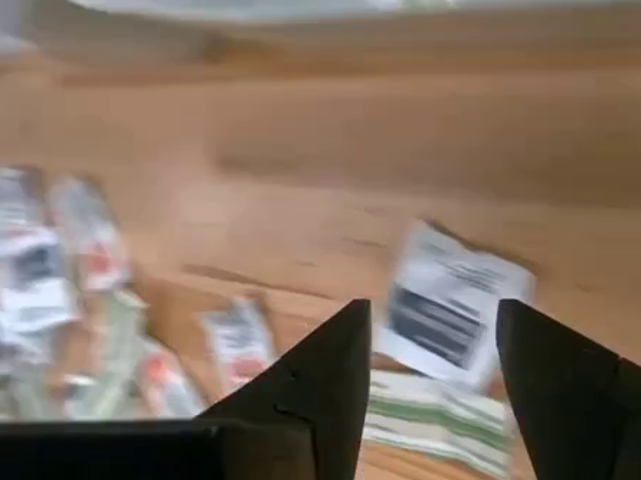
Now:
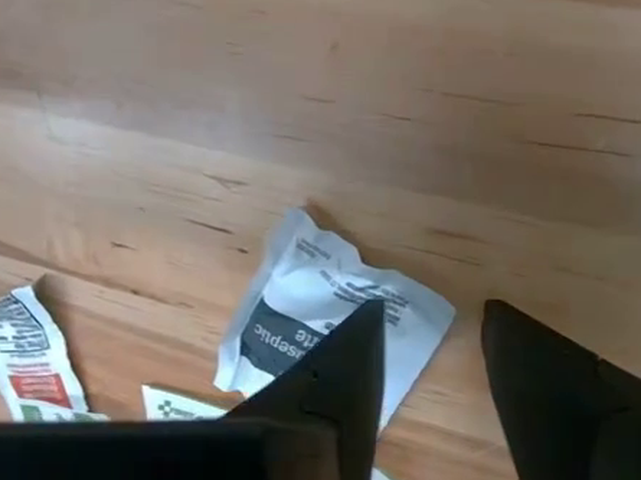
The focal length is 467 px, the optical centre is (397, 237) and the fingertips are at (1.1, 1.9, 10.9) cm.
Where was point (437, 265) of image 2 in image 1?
[517, 248]
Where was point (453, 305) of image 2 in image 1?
[533, 273]
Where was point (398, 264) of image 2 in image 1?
[491, 250]
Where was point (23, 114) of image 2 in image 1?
[249, 186]
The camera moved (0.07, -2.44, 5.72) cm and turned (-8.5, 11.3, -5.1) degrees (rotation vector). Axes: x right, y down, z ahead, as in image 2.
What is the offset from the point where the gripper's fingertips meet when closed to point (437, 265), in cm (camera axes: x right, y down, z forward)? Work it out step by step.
Match in image 1: (517, 248)
Lens distortion: small
Corrected for the turn = (517, 248) rotated by (8.5, -11.3, 5.1) degrees = (424, 185)
Parallax in y = 185 - 265 = -80 px
Pixels from centre = 185 - 237 = -52 px
Depth = (focal length × move down - pixels from centre × move ahead) / parallax = (467 × (-2.44) - (-52) × 5.72) / (-80) = (-1139.48 - (-297.44)) / (-80) = -842.04 / (-80) = 10.5 cm
Right of the camera = (x - centre x) × depth / focal length = (437 - 397) × 10.5 / 467 = 0.9 cm
Down from the camera = (y - centre y) × depth / focal length = (265 - 237) × 10.5 / 467 = 0.6 cm
Offset = (right, down, depth) - fingertips = (0.9, 0.6, 10.5) - (1.1, 1.9, 10.9) = (-0.2, -1.3, -0.4) cm
Between the fingers? maybe
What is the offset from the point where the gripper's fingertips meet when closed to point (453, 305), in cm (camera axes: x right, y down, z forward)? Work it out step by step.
Match in image 1: (533, 273)
Lens distortion: small
Corrected for the turn = (533, 273) rotated by (8.5, -11.3, 5.1) degrees = (437, 211)
Parallax in y = 211 - 305 = -94 px
Pixels from centre = 211 - 237 = -26 px
Depth = (focal length × move down - pixels from centre × move ahead) / parallax = (467 × (-2.44) - (-26) × 5.72) / (-94) = (-1139.48 - (-148.72)) / (-94) = -990.76 / (-94) = 10.5 cm
Right of the camera = (x - centre x) × depth / focal length = (453 - 397) × 10.5 / 467 = 1.3 cm
Down from the camera = (y - centre y) × depth / focal length = (305 - 237) × 10.5 / 467 = 1.5 cm
Offset = (right, down, depth) - fingertips = (1.3, 1.5, 10.5) - (1.1, 1.9, 10.9) = (0.2, -0.4, -0.4) cm
Between the fingers? yes
